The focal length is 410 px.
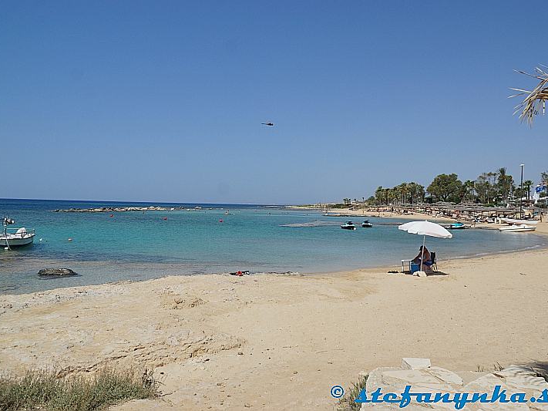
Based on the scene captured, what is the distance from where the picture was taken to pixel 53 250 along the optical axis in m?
24.2

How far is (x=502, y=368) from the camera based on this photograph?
4.85 metres

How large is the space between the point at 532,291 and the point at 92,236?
105 ft

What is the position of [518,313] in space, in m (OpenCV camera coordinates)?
(5.03, 2.22, 8.29)

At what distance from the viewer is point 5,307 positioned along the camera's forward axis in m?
9.31

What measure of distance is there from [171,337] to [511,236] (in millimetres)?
41052

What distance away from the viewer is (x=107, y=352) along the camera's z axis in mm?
5920

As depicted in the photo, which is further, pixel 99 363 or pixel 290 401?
pixel 99 363

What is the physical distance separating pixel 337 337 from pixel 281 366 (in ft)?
5.54

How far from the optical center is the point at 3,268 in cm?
1734

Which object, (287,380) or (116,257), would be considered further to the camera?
(116,257)

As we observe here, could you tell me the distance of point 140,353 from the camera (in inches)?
236

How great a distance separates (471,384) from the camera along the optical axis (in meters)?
3.71

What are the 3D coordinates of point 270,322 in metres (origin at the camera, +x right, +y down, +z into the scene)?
(-0.06, 2.35, 8.11)

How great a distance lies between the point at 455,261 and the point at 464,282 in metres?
9.10

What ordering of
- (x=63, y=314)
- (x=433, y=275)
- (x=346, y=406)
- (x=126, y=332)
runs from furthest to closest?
(x=433, y=275)
(x=63, y=314)
(x=126, y=332)
(x=346, y=406)

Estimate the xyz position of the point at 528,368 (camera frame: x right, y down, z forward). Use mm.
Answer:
(2740, 1762, 4338)

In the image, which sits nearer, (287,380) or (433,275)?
(287,380)

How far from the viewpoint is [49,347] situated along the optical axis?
238 inches

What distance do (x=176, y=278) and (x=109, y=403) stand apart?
9232mm

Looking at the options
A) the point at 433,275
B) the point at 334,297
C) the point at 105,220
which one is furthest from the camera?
the point at 105,220

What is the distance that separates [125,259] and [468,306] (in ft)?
55.2

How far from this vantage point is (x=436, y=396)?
346cm
